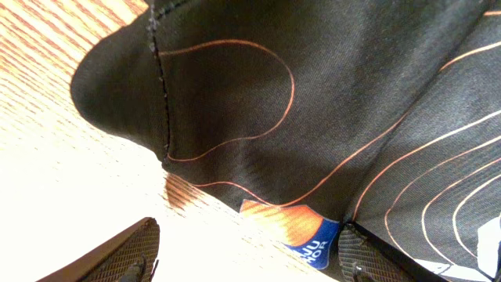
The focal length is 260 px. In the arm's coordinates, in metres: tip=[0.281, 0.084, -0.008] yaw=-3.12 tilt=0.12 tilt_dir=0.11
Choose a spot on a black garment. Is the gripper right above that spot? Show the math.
Black garment: pixel (318, 114)
Where the gripper would land: (250, 224)
Gap right in the picture ≈ 0.020 m
Gap up in the picture ≈ 0.047 m
Picture right, in the arm's axes = (cos(yaw), sin(yaw)) = (cos(-3.12), sin(-3.12)) = (-1.000, -0.022)
Picture up, in the arm's axes = (-sin(yaw), cos(yaw)) = (0.022, -1.000)
Move = gap right · picture right + gap up · picture up = 0.020 · (-1.000, -0.022) + 0.047 · (0.022, -1.000) = (-0.019, -0.047) m
Goal = tip + move = (0.281, 0.084) + (-0.019, -0.047) = (0.262, 0.037) m
Length of the move = √((-0.019)² + (-0.047)²) = 0.051 m
Lined up (within 0.02 m)? 0.051 ≥ 0.02, so no
